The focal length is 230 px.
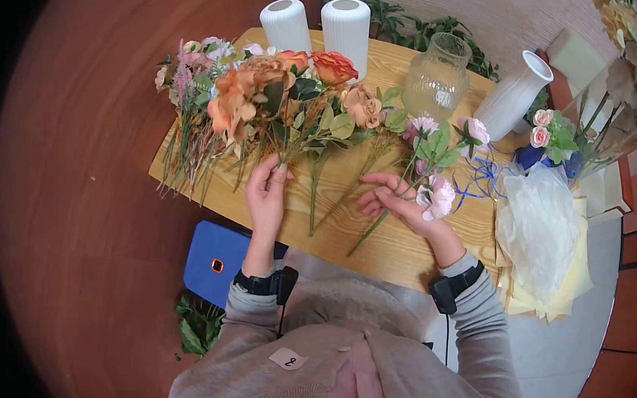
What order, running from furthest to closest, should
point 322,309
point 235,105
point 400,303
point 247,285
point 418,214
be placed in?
1. point 400,303
2. point 322,309
3. point 247,285
4. point 418,214
5. point 235,105

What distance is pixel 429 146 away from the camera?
33.0 centimetres

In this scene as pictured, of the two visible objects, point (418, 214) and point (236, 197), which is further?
point (236, 197)

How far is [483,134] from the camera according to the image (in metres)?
0.267

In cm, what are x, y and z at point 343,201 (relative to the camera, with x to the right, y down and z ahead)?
(4.5, 0.5, 42.8)

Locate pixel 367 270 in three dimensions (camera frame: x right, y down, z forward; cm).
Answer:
(8.5, 12.8, 39.3)

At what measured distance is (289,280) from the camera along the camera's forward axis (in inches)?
15.23

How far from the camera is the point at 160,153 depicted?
0.550m

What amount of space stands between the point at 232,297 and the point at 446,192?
380 millimetres

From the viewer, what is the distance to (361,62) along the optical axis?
0.447 meters

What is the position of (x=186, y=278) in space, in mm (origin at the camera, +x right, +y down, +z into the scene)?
(-512, 299, 752)

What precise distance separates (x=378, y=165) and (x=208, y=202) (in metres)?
0.376

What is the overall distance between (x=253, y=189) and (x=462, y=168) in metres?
0.403

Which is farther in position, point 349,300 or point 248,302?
point 349,300

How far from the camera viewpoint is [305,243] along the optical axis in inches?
16.58

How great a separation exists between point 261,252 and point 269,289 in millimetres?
75

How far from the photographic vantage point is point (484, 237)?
37.6cm

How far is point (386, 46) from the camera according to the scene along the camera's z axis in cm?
52.9

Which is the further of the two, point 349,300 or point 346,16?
point 349,300

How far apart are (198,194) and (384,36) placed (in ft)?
5.496

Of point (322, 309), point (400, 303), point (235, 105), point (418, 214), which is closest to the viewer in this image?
point (235, 105)

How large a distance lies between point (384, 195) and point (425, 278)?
177 mm

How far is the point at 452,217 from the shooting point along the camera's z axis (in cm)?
39.7
